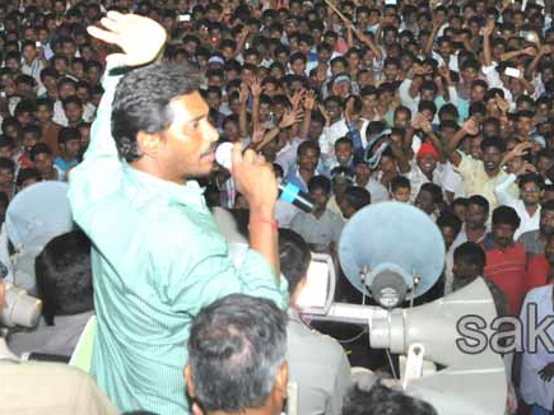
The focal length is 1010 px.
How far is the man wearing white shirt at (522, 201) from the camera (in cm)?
530.5
